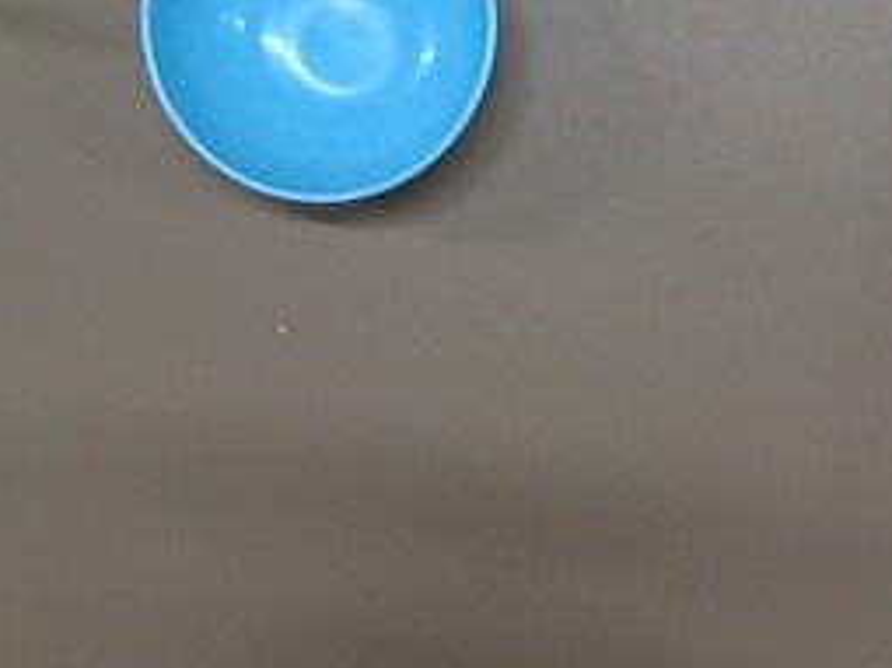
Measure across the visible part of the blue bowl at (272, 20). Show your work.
Physical size ≈ 13.4 cm
Edge pixels: (141, 20), (494, 20)
Size in the image = 494 - 141 = 353 px
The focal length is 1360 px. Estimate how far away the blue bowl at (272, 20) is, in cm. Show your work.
Distance = focal length * physical size / size in the image = 1360 * 13.4 / 353 = 51.6 cm
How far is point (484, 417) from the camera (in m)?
0.58
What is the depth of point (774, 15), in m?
0.55
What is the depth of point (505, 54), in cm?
55.8
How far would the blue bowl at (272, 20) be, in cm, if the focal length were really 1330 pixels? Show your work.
Distance = focal length * physical size / size in the image = 1330 * 13.4 / 353 = 50.5 cm
